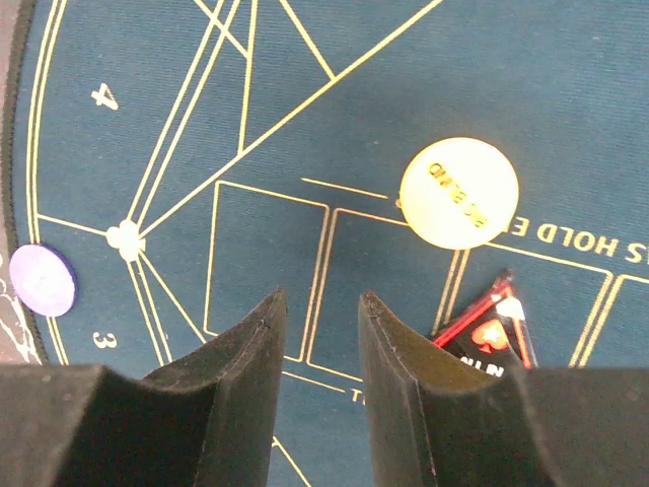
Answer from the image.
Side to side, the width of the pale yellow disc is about 0.050 m.
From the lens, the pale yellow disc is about 0.172 m away.
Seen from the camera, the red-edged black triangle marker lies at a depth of 0.181 m.
